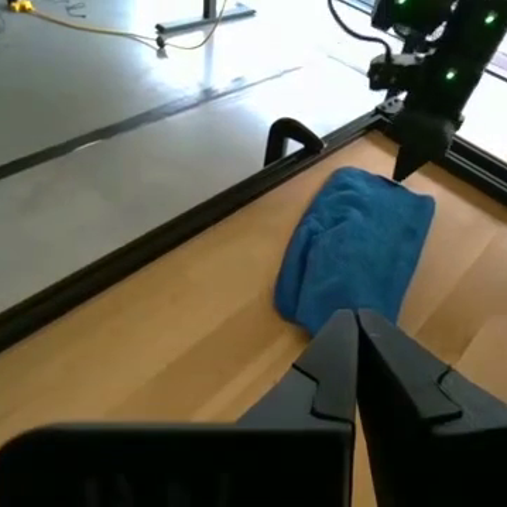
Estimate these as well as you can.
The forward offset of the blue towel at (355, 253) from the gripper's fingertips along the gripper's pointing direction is 380 millimetres.
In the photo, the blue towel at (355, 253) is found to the right of the gripper.
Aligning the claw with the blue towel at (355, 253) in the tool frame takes 41 millimetres to the right and 113 millimetres down.
